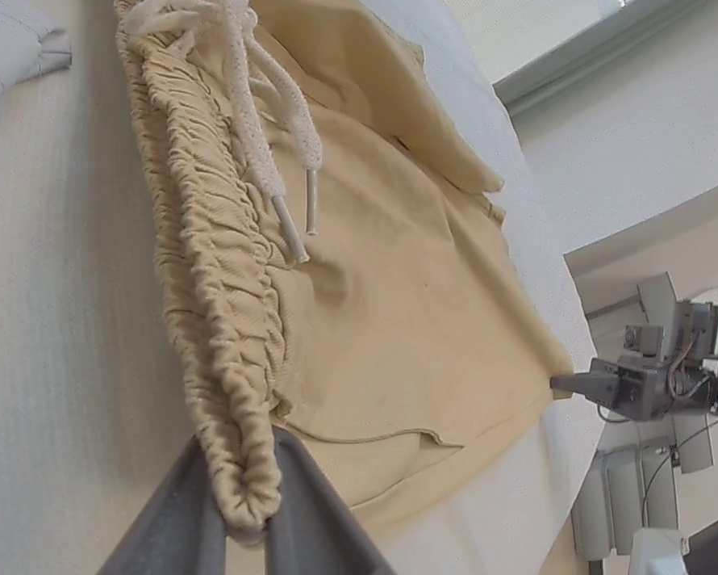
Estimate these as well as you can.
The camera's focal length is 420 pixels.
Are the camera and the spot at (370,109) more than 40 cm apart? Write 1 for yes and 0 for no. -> 0
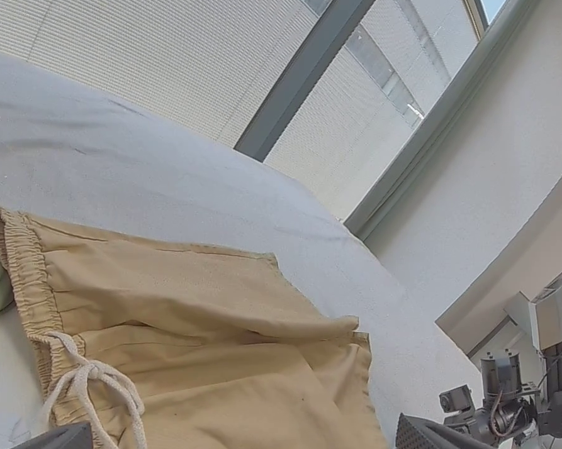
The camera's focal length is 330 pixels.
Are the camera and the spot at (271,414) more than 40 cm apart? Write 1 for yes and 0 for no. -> 0
